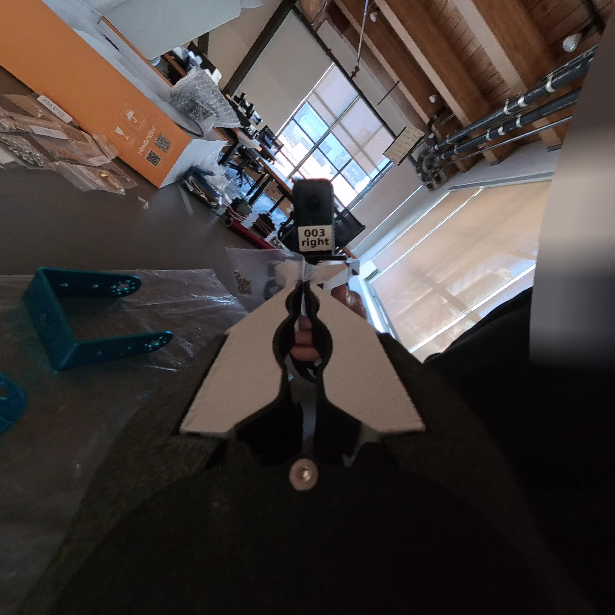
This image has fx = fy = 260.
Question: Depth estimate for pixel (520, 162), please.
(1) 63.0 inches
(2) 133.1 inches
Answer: 2

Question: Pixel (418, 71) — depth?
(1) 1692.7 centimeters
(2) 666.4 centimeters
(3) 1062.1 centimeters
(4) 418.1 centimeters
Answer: 4

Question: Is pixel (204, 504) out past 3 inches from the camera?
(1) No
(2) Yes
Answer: 1

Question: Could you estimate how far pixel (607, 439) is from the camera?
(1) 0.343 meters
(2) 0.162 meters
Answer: 2

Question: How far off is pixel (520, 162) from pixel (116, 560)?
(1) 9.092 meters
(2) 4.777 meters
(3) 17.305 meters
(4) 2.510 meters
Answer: 2

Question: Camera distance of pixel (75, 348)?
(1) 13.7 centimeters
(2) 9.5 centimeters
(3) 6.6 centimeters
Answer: 1

